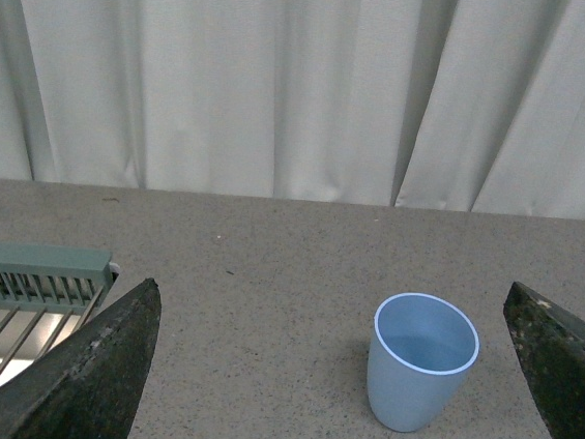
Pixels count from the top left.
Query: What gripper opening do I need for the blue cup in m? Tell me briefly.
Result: Approximately 0.073 meters.
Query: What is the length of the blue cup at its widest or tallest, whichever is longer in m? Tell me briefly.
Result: around 0.114 meters
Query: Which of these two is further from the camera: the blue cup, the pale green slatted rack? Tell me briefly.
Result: Probably the pale green slatted rack.
